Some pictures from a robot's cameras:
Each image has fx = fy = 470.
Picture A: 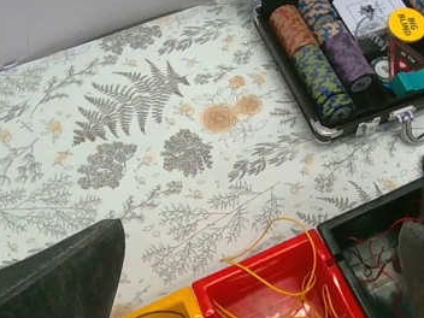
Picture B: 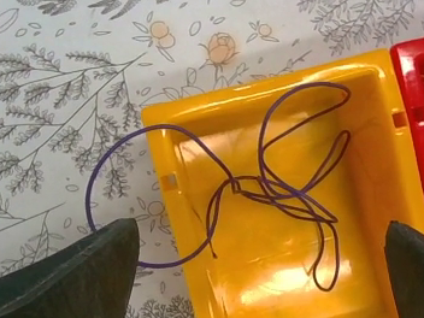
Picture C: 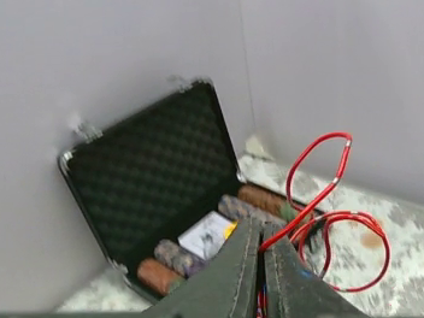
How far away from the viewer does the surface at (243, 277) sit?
0.098 m

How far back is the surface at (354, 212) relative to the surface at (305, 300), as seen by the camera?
0.750 m

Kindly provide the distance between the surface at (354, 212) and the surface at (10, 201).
0.556 m

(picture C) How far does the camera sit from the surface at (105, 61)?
0.735 m

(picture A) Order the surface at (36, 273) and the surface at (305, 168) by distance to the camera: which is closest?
The surface at (36, 273)

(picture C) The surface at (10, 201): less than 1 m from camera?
Yes

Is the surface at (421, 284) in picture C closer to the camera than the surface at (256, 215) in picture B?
No

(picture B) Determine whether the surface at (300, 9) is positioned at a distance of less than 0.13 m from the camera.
No

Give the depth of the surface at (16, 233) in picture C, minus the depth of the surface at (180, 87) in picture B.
0.400 m

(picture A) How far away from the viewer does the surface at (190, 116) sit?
0.575 m

